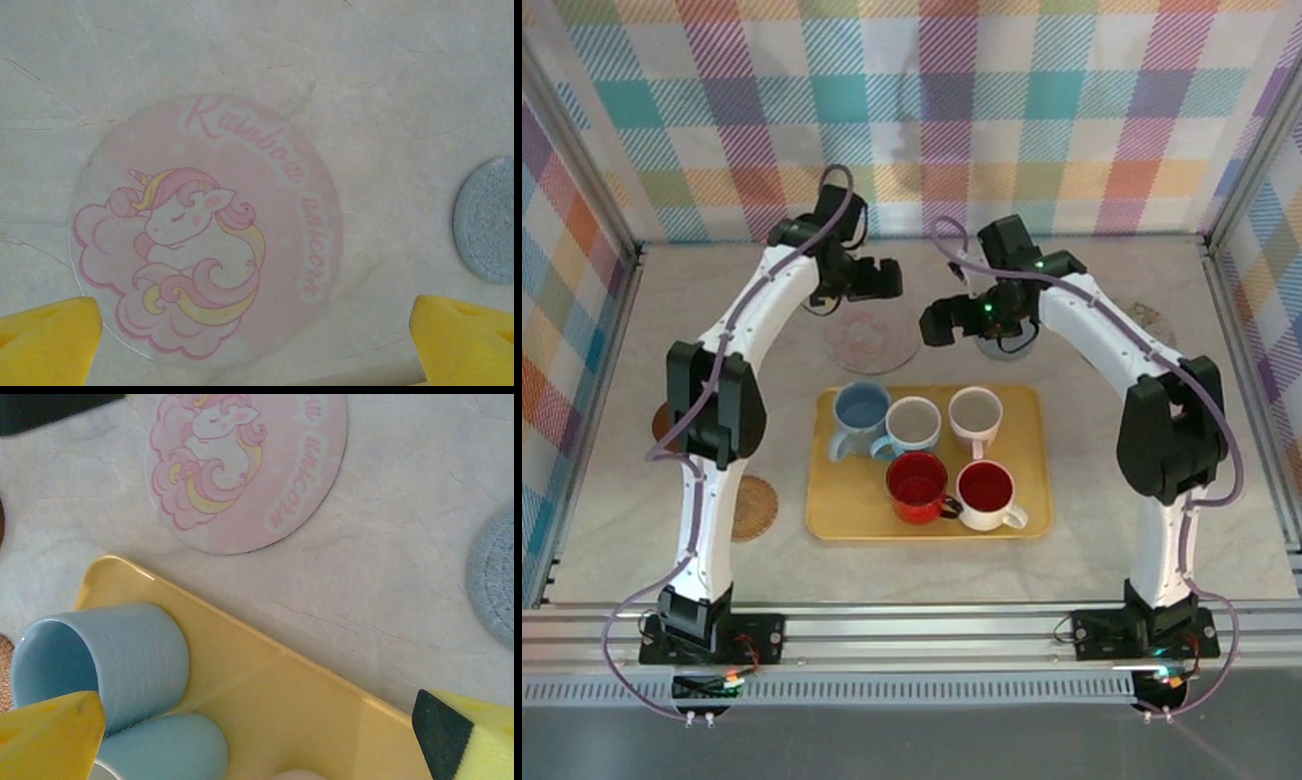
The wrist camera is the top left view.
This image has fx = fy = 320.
<question>Report the distance the grey-blue coaster at (x=490, y=218) lies ahead of the fingertips along the gripper's heading. Measure in inches. A rough figure will do.</question>
<answer>6 inches.</answer>
<question>Left or right: where is the pink unicorn coaster at (x=207, y=269) relative to the jaws?</question>
<answer>Left.</answer>
<question>Where's the grey-blue coaster at (x=490, y=218) relative to the claw, left or right?</question>
<answer>Right.</answer>
